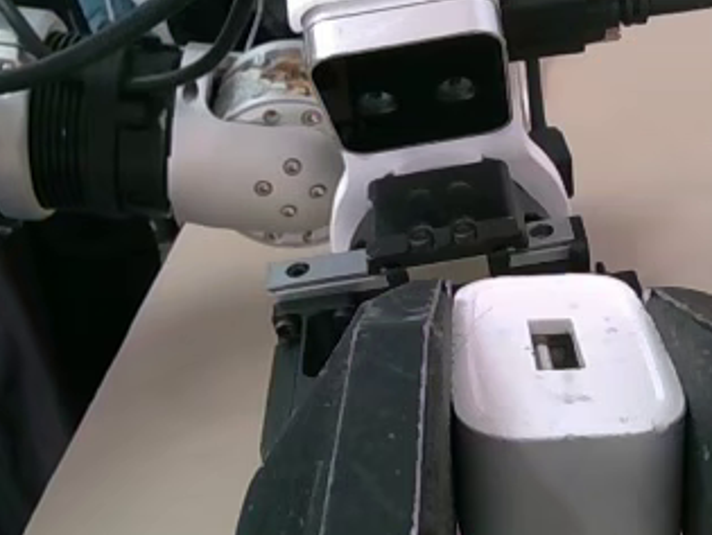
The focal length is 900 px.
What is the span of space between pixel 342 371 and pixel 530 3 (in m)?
0.15

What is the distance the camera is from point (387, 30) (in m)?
0.18

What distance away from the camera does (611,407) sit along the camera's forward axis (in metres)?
0.08

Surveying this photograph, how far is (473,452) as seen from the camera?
7.9 cm

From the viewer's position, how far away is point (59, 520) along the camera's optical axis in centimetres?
27.2

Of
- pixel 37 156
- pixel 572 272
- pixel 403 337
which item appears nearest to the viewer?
pixel 403 337

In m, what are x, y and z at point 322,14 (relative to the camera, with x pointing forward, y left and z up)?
(0.187, 0.007, 0.053)

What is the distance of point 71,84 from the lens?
281mm

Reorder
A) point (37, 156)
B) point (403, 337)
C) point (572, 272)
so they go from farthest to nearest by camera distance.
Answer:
point (37, 156), point (572, 272), point (403, 337)

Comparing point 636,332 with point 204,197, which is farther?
point 204,197

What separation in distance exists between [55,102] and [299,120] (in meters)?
0.07

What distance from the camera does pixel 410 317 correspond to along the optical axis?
8.3 centimetres

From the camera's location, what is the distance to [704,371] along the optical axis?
0.248ft

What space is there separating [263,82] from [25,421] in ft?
2.50

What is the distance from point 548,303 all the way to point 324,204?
0.20 metres

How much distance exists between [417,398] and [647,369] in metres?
0.03

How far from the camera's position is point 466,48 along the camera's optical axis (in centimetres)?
18.5

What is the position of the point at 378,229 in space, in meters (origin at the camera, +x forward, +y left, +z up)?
(0.214, -0.006, 0.009)

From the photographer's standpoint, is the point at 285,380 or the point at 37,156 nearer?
the point at 285,380

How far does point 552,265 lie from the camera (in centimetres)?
20.7

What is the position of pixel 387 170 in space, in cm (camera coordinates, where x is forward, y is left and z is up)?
(22.2, -0.8, 2.4)

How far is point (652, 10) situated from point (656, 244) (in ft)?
0.42
